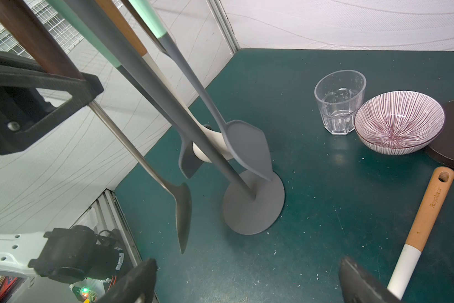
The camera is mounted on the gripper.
To touch the brown wooden handle at (40, 42), the robot must shift its gripper six inches left, four inches up and four inches forward.
